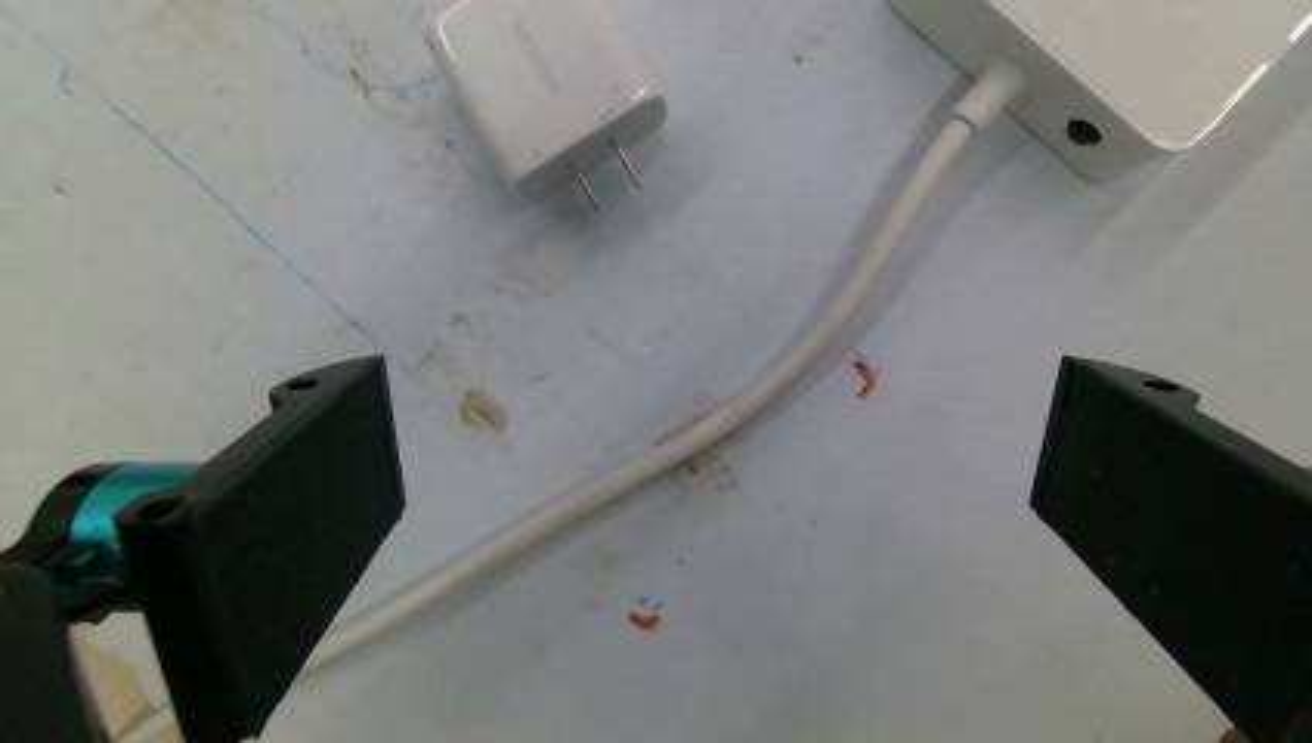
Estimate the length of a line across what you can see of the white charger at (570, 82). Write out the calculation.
Physical span ≈ 4.3 cm
Edge pixels: (484, 132), (632, 48)
Apparent span = √((632 - 484)² + (132 - 48)²) = 170 px
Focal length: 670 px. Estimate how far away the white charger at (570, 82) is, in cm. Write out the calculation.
Distance = focal length · physical span / apparent span = 670 · 4.3 / 170 = 16.9 cm
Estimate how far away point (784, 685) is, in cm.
19.8
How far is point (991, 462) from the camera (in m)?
0.192
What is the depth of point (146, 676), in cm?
21.2
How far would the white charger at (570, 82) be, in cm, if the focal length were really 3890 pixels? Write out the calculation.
Distance = focal length · physical span / apparent span = 3890 · 4.3 / 170 = 98.4 cm
